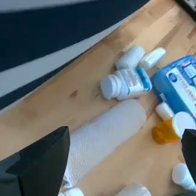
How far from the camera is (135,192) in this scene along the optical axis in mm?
268

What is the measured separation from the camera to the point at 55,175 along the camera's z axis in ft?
0.28

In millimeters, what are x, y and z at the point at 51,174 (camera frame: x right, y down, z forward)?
(-19, 31, 81)

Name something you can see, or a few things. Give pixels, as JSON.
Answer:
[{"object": "clear ribbed bottle", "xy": [106, 132]}]

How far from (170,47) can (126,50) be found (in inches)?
6.48

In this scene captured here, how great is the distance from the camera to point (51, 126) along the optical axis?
0.31 m

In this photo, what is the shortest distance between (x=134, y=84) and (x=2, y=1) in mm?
290

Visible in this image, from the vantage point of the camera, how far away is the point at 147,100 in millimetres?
410

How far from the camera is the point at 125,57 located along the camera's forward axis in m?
0.40

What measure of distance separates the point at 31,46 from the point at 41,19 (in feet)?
0.10

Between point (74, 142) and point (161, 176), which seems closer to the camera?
point (74, 142)

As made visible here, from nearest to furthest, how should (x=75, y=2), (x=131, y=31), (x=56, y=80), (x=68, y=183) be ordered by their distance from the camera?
1. (x=75, y=2)
2. (x=68, y=183)
3. (x=56, y=80)
4. (x=131, y=31)

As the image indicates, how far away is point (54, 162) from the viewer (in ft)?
0.27

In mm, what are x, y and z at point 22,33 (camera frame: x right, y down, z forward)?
(-41, -35, 109)

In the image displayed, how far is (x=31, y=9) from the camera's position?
92 millimetres

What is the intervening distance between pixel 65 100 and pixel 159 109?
0.19 metres

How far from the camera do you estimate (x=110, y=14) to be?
171 millimetres

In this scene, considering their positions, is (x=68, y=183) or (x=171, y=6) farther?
(x=171, y=6)
